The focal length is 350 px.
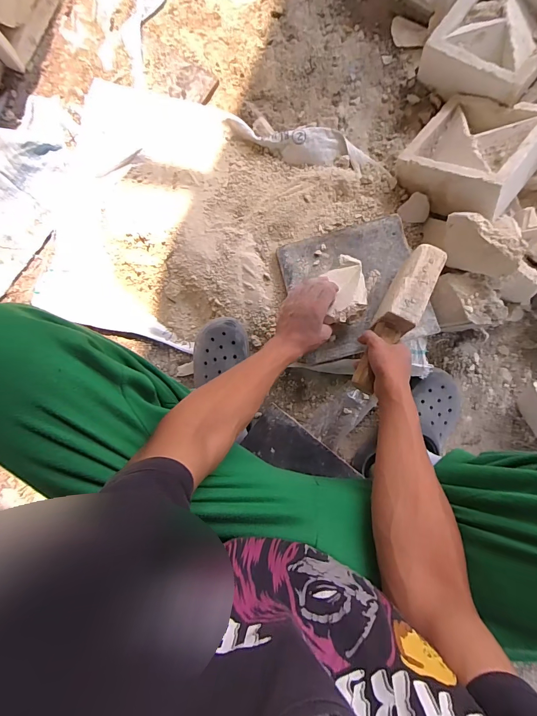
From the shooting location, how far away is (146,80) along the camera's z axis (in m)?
0.766

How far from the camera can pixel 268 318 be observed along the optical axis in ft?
2.279

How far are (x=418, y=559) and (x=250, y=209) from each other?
2.123ft

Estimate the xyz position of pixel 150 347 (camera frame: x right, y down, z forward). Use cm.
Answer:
(-25.5, -2.4, 74.7)

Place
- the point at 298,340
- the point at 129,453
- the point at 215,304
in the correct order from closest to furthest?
the point at 129,453
the point at 298,340
the point at 215,304

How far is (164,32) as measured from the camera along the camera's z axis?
2.575ft

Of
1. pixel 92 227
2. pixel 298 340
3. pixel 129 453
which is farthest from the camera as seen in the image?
pixel 92 227

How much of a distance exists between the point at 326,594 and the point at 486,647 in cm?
12.2

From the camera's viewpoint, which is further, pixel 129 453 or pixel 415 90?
pixel 415 90

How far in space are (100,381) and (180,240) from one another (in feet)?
1.497

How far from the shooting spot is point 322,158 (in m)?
0.720

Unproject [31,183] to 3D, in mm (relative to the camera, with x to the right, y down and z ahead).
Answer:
(-538, -396, 785)

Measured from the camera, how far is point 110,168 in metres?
0.775

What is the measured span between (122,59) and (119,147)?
0.200m

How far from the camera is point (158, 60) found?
77.7 cm

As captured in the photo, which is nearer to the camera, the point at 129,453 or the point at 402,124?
the point at 129,453

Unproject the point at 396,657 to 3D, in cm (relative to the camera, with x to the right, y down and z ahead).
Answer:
(8.8, 20.6, 23.8)

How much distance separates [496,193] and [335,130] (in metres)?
0.338

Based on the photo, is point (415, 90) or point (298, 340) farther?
point (415, 90)

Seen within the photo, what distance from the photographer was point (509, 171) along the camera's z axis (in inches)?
22.41

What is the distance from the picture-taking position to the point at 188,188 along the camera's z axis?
0.731 metres

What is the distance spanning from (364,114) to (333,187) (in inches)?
7.32

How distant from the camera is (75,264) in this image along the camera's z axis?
771mm
